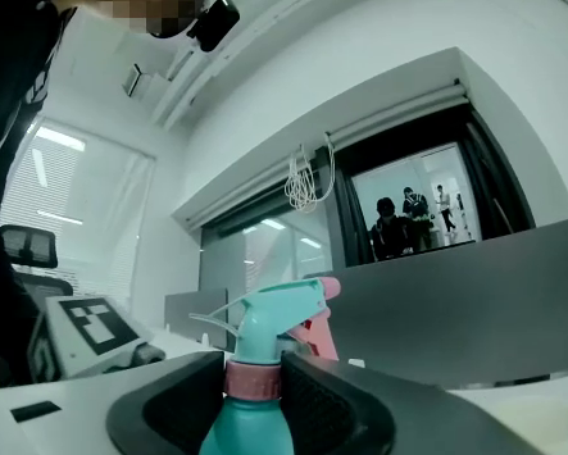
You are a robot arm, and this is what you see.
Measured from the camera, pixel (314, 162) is 107 centimetres away.
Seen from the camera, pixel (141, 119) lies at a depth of 156 centimetres.
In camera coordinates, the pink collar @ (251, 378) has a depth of 8 centimetres.
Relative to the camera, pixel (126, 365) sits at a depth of 9 centimetres.
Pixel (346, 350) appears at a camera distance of 36 centimetres.
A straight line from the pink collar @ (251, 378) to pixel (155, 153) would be 211 centimetres long.
